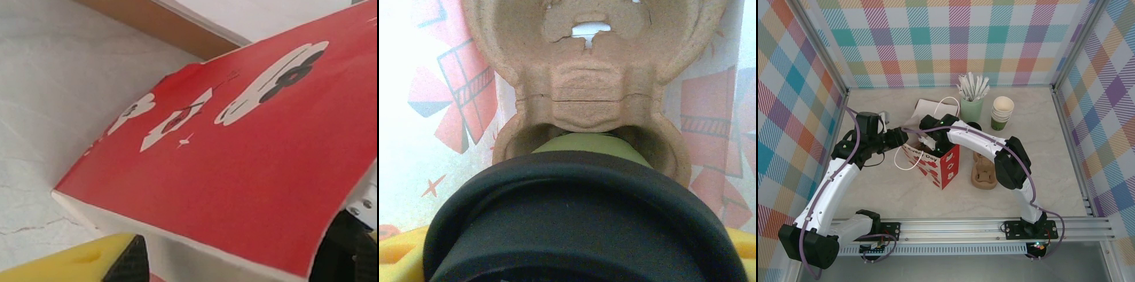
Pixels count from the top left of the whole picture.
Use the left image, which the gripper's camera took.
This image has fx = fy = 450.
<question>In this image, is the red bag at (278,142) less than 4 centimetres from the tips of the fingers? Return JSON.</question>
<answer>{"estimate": true}</answer>
